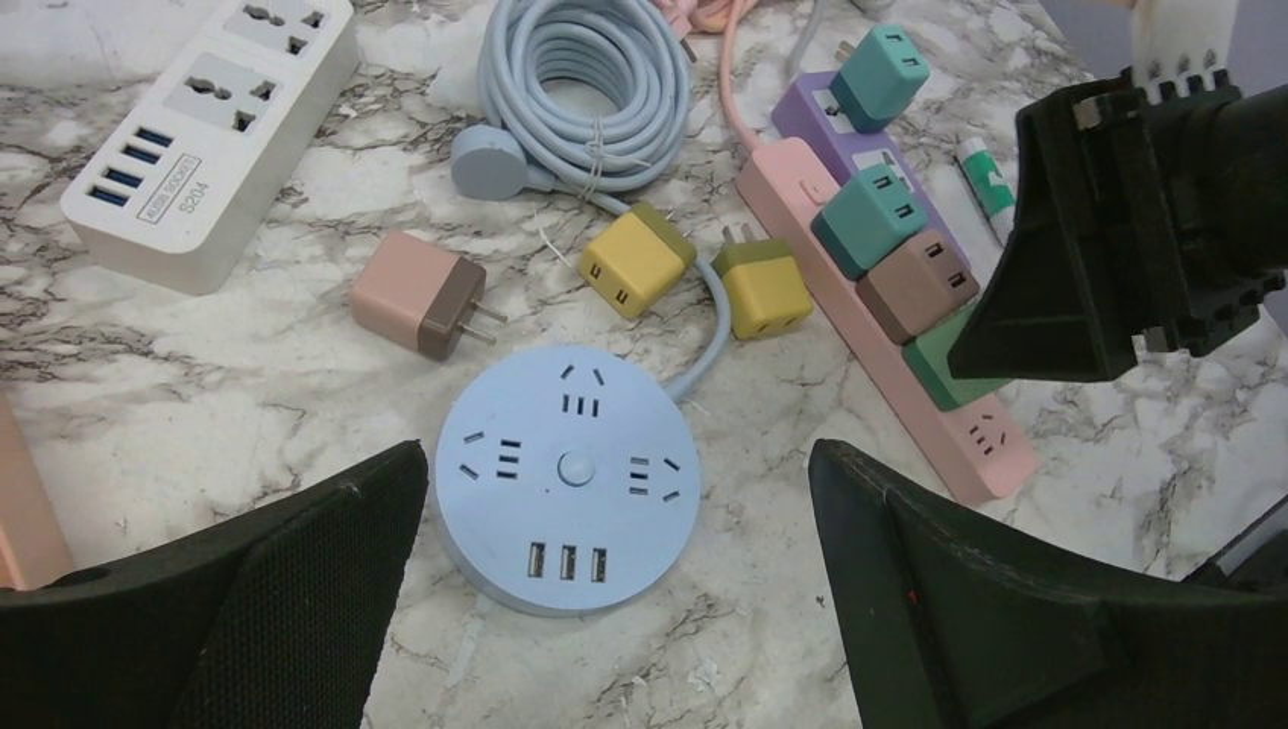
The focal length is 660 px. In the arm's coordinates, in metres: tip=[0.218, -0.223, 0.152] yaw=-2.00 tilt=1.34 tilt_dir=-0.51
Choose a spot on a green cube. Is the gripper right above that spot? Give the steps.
Green cube: at (954, 394)
Going straight down, the gripper lands at: (530, 546)
Offset right in the image ≈ 0.203 m
Offset up in the image ≈ 0.083 m
Image right, in the arm's axes = (cos(yaw), sin(yaw)) = (cos(-2.00), sin(-2.00)) = (-0.416, -0.909)
Image up, in the arm's axes = (-sin(yaw), cos(yaw)) = (0.909, -0.416)
Move = offset right * image right + offset up * image up = 0.203 * (-0.416, -0.909) + 0.083 * (0.909, -0.416) = (-0.009, -0.219) m
New position = tip + move = (0.218, -0.223) + (-0.009, -0.219) = (0.209, -0.442) m
Length of the move = sqrt((-0.009)^2 + (-0.219)^2) = 0.219 m
Lined up (within 0.02 m)? 0.219 >= 0.02, so no
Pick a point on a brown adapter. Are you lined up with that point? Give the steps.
Brown adapter: at (418, 287)
Going straight down, the gripper lands at: (530, 546)
Offset right in the image ≈ -0.054 m
Offset up in the image ≈ 0.103 m
Image right, in the arm's axes = (cos(yaw), sin(yaw)) = (cos(-2.00), sin(-2.00)) = (-0.416, -0.909)
Image up, in the arm's axes = (-sin(yaw), cos(yaw)) = (0.909, -0.416)
Move = offset right * image right + offset up * image up = -0.054 * (-0.416, -0.909) + 0.103 * (0.909, -0.416) = (0.116, 0.006) m
New position = tip + move = (0.218, -0.223) + (0.116, 0.006) = (0.334, -0.217) m
Length of the move = sqrt(0.116^2 + 0.006^2) = 0.116 m
Lined up (within 0.02 m)? 0.116 >= 0.02, so no
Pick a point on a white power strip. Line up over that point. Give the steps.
White power strip: at (172, 193)
Going straight down, the gripper lands at: (530, 546)
Offset right in the image ≈ -0.147 m
Offset up in the image ≈ 0.124 m
Image right, in the arm's axes = (cos(yaw), sin(yaw)) = (cos(-2.00), sin(-2.00)) = (-0.416, -0.909)
Image up, in the arm's axes = (-sin(yaw), cos(yaw)) = (0.909, -0.416)
Move = offset right * image right + offset up * image up = -0.147 * (-0.416, -0.909) + 0.124 * (0.909, -0.416) = (0.174, 0.082) m
New position = tip + move = (0.218, -0.223) + (0.174, 0.082) = (0.392, -0.141) m
Length of the move = sqrt(0.174^2 + 0.082^2) = 0.192 m
Lined up to begin with (within 0.02 m)? 0.192 >= 0.02, so no
